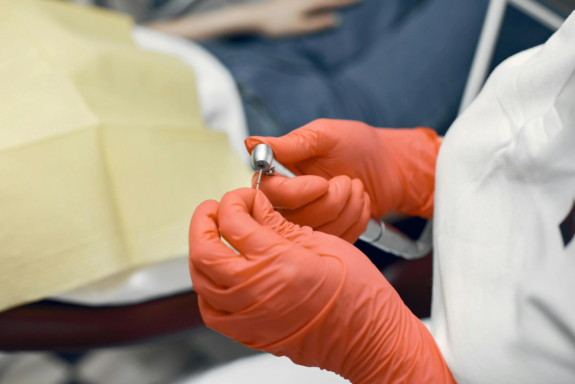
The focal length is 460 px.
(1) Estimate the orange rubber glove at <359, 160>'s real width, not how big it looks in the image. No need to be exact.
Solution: Approximately 8 cm
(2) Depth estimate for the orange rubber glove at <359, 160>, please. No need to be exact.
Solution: Approximately 41 cm
